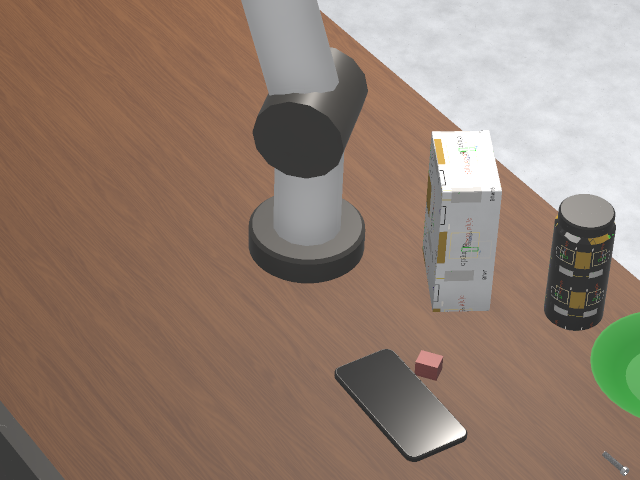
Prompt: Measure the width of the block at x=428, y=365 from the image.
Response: Roughly 0.1 feet.

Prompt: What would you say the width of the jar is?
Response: Roughly 0.2 feet.

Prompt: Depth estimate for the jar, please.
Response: Roughly 7.8 feet.

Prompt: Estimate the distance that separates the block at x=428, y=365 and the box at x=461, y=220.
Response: Roughly 0.5 feet.

